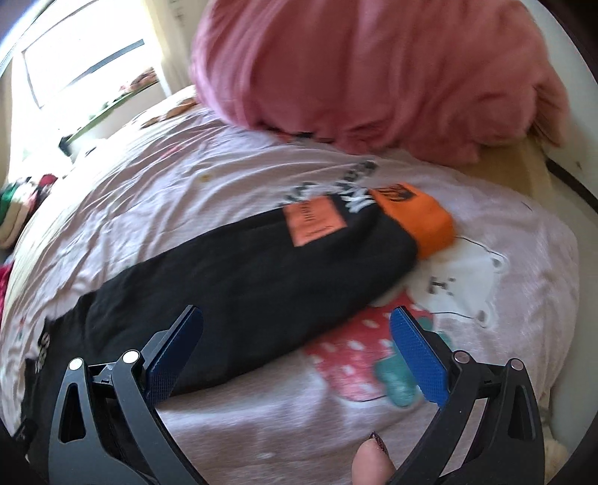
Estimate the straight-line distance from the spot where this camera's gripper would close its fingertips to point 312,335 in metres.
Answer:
0.019

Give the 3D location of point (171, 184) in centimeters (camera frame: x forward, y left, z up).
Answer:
(30.1, 19.0, 9.2)

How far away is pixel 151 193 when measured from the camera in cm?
30.0

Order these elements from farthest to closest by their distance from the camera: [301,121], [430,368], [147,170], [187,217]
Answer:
[147,170] → [301,121] → [187,217] → [430,368]

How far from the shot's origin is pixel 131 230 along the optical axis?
0.817ft

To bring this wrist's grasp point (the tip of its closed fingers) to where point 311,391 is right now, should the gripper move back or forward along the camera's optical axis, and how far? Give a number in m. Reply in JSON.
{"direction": "back", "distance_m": 0.019}

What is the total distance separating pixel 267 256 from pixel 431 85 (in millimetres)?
225

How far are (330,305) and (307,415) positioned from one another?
0.068 metres

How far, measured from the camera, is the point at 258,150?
286mm

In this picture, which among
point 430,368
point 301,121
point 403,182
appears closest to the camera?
point 430,368

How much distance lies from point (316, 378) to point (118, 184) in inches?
19.87

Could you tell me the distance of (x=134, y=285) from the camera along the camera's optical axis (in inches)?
7.05

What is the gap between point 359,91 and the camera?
192mm

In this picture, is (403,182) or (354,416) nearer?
(354,416)

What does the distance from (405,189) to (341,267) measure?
0.102 meters

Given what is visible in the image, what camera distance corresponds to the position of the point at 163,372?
0.210 ft

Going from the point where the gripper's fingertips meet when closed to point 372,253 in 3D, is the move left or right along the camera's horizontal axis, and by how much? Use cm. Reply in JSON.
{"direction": "right", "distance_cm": 5.1}

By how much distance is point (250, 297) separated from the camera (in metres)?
0.152

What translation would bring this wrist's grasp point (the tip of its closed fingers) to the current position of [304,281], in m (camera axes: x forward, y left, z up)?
(0.023, -0.004, 0.012)

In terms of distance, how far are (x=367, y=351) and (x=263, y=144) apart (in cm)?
28.5

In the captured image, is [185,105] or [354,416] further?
[185,105]

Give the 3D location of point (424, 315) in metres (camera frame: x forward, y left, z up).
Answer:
(0.125, -0.081, -0.045)

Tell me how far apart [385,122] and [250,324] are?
229 mm

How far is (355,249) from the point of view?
0.526 ft

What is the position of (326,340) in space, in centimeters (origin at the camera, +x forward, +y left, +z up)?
(13.0, -1.8, -5.8)

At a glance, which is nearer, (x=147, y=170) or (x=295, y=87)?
(x=295, y=87)

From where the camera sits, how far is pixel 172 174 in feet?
1.058
